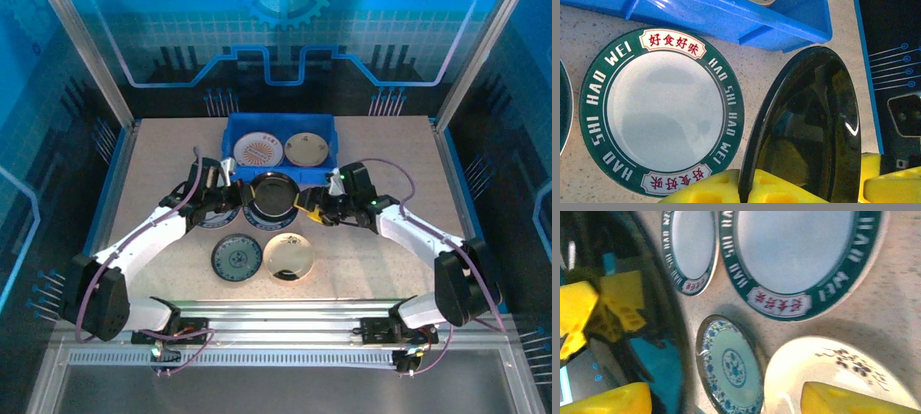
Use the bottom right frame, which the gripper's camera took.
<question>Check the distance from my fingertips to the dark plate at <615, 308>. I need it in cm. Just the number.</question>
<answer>9.9</answer>
